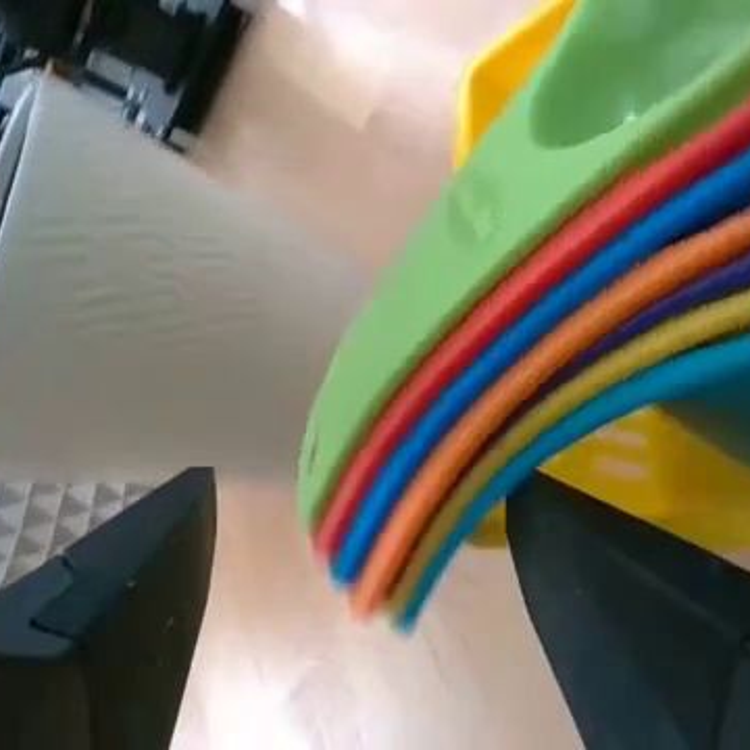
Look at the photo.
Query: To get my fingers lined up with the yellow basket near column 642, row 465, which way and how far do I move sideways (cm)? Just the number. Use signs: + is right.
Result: 6.3
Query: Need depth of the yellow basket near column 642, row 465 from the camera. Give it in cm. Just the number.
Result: 14.9
